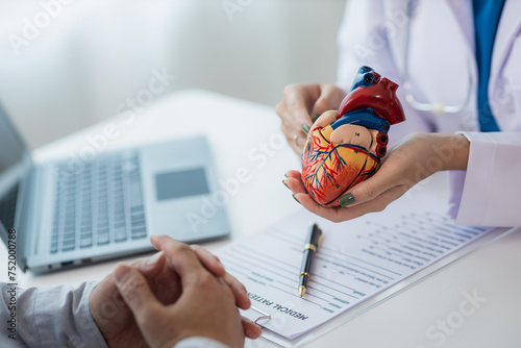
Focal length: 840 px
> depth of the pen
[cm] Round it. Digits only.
88
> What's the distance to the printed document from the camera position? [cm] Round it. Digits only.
88
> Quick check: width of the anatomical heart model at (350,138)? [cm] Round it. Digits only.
7
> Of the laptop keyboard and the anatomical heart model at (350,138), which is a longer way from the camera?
laptop keyboard
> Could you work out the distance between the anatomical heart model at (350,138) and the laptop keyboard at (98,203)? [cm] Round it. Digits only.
36
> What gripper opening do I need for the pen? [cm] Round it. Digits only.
1
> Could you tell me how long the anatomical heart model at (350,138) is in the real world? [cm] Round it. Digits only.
14
